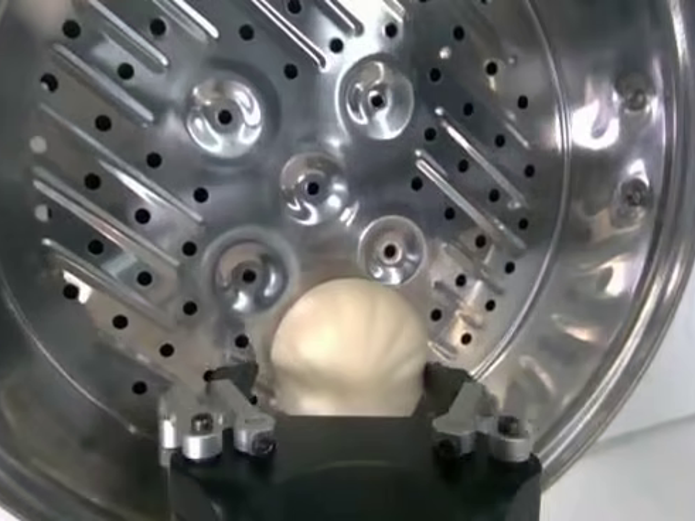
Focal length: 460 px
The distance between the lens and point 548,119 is 248 mm.
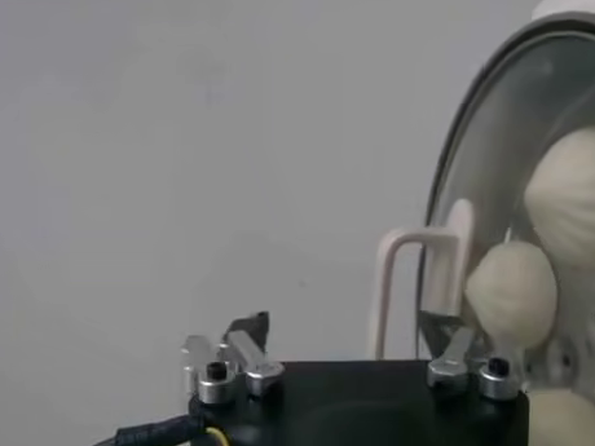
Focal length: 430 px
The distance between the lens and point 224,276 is 559 mm.
